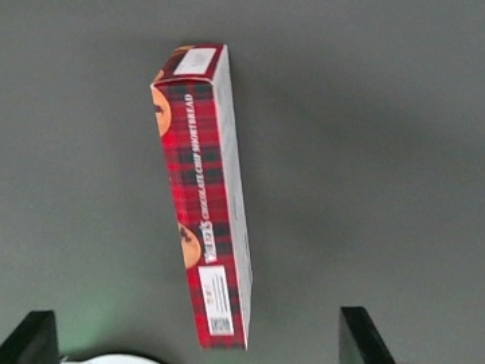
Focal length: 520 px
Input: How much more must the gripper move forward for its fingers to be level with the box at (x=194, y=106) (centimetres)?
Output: Something like 18.6 centimetres.
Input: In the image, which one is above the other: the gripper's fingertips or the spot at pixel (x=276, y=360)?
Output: In the image, the gripper's fingertips are above the spot at pixel (x=276, y=360).
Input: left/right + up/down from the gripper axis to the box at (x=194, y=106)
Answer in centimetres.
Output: Go 1.1 centimetres to the left and 4.8 centimetres up.
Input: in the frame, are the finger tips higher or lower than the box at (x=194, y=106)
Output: In the frame, the finger tips appear lower than the box at (x=194, y=106).
